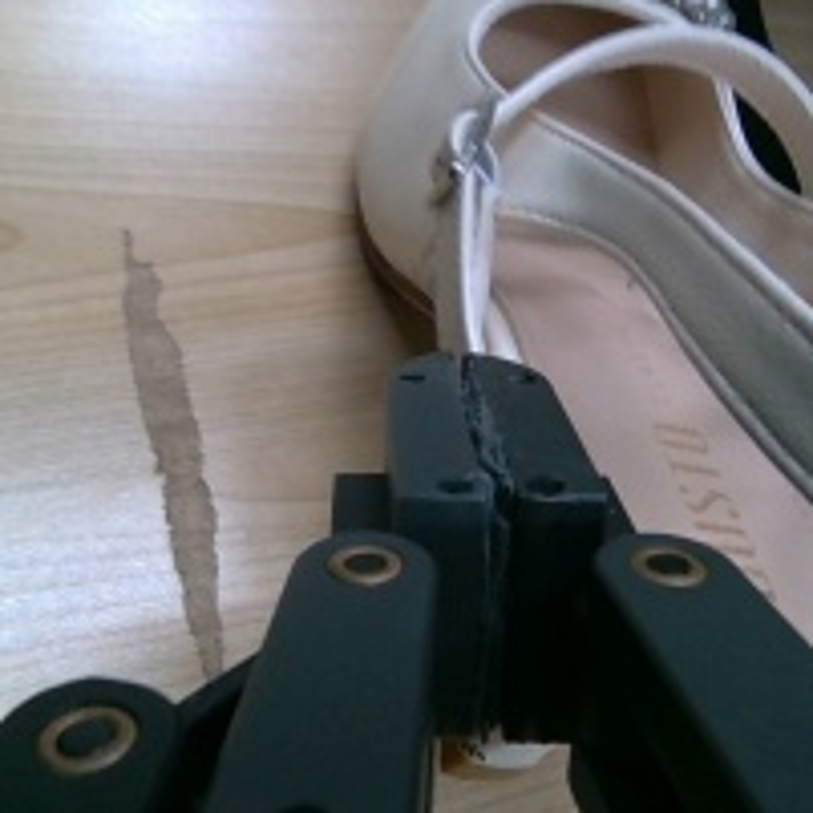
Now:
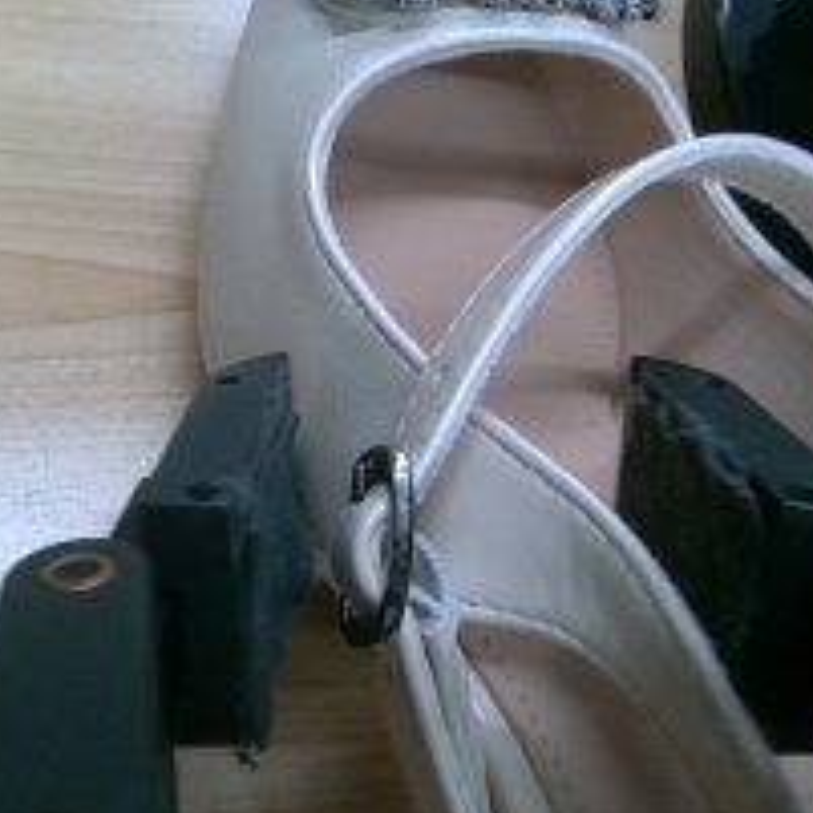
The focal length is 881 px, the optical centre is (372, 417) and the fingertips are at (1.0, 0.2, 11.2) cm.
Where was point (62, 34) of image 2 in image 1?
[213, 34]
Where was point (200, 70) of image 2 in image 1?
[330, 57]
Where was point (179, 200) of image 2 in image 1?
[332, 156]
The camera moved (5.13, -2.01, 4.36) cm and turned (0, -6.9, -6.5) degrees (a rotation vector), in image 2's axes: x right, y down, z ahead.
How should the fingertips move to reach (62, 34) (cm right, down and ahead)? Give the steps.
Match in image 1: (213, 34)
Lens distortion: small
Corrected for the turn = (213, 34) rotated by (0, 6.9, 6.5) degrees = (364, 29)
Shift in x = 364 − 62 = 302 px
Pixels from centre = 364 − 372 = -8 px
Depth = (focal length × move right − pixels from centre × move ahead) ÷ shift = (881 × 5.13 − (-8) × 4.36) ÷ 302 = (4519.53 − (-34.88)) ÷ 302 = 4554.41 ÷ 302 = 15.1 cm
Right of the camera = (x − centre x) × depth ÷ focal length = (62 − 372) × 15.1 ÷ 881 = -5.3 cm
Down from the camera = (y − centre y) × depth ÷ focal length = (34 − 417) × 15.1 ÷ 881 = -6.6 cm
From the fingertips = (right, down, depth) − fingertips = (-5.3, -6.6, 15.1) − (1.0, 0.2, 11.2) = (-6.3, -6.8, 3.9) cm
If I closed now, would that point be between the fingertips? no
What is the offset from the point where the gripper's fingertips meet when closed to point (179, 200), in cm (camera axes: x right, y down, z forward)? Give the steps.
Match in image 1: (332, 156)
Lens distortion: small
Corrected for the turn = (332, 156) rotated by (0, 6.9, 6.5) degrees = (468, 158)
Shift in x = 468 − 179 = 289 px
Pixels from centre = 468 − 372 = 96 px
Depth = (focal length × move right − pixels from centre × move ahead) ÷ shift = (881 × 5.13 − 96 × 4.36) ÷ 289 = (4519.53 − 418.56) ÷ 289 = 4100.97 ÷ 289 = 14.2 cm
Right of the camera = (x − centre x) × depth ÷ focal length = (179 − 372) × 14.2 ÷ 881 = -3.1 cm
Down from the camera = (y − centre y) × depth ÷ focal length = (200 − 417) × 14.2 ÷ 881 = -3.5 cm
From the fingertips = (right, down, depth) − fingertips = (-3.1, -3.5, 14.2) − (1.0, 0.2, 11.2) = (-4.1, -3.7, 3.0) cm
If I closed now, would that point be between the fingertips? no
